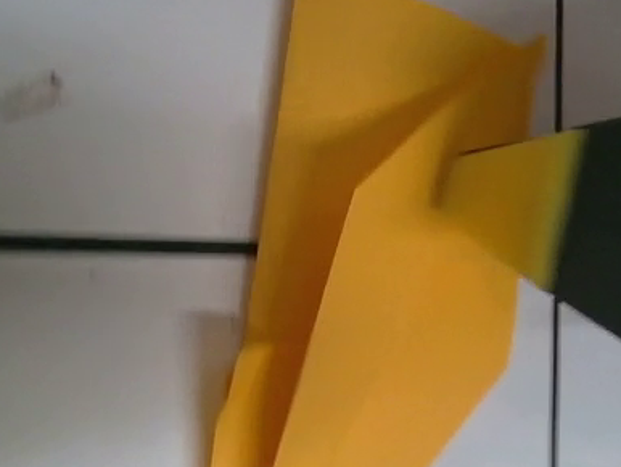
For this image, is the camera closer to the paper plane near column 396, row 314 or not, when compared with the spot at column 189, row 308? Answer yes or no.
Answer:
no
